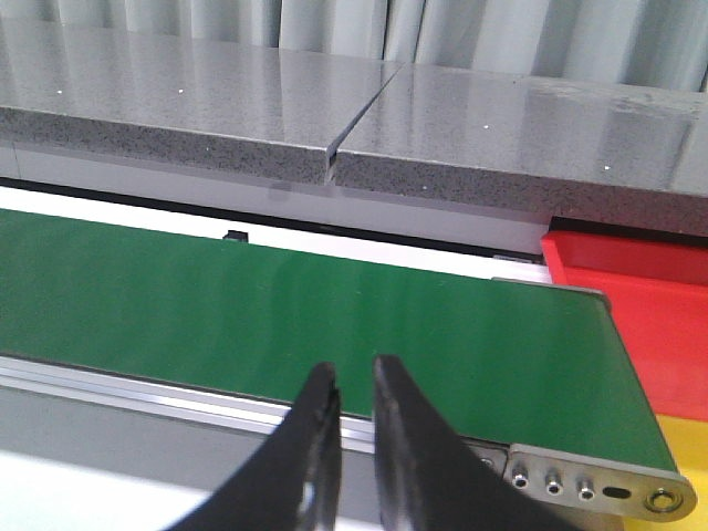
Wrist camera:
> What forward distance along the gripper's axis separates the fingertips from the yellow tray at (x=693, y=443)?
6.8 inches
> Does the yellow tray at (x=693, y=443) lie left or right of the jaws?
right
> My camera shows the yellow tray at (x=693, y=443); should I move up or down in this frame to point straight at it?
down
